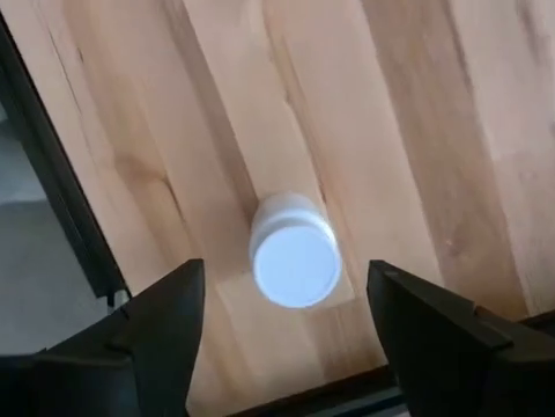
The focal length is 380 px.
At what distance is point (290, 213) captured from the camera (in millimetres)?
175

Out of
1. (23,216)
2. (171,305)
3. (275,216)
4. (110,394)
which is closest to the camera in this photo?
(110,394)

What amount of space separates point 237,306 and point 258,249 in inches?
3.61

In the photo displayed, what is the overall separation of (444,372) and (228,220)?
170mm

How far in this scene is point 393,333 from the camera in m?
0.091

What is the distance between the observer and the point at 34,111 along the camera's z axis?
0.213 metres

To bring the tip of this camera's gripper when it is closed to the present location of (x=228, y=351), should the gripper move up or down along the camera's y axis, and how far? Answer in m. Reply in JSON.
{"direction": "down", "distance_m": 0.075}

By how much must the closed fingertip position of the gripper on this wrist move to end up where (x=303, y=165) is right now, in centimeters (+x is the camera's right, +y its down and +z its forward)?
(1.1, -4.5, 11.4)

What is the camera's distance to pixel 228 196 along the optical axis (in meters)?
0.226

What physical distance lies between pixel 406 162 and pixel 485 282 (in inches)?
3.59

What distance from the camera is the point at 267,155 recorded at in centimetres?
22.2

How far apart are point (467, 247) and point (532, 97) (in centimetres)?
9.2

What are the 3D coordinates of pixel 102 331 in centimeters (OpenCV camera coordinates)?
(-3.1, 2.2, 6.3)

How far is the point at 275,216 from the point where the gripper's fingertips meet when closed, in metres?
0.066

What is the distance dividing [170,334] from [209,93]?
0.169 m

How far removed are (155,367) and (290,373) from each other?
0.667ft

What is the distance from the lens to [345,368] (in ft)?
0.817

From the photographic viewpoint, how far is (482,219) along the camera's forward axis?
231 millimetres

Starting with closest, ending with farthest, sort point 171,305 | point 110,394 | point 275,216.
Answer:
point 110,394
point 171,305
point 275,216

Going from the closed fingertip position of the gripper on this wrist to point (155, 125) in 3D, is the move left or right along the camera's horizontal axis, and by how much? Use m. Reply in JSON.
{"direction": "left", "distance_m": 0.076}

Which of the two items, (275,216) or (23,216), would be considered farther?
(23,216)

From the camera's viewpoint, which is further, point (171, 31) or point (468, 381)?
point (171, 31)

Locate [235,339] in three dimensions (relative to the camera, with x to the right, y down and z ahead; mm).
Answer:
(-28, 86, 244)

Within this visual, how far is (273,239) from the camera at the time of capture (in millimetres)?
161

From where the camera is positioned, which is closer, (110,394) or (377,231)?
(110,394)

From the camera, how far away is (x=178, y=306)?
0.256 ft

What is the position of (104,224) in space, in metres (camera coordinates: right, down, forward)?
(-0.108, 0.010, 0.228)
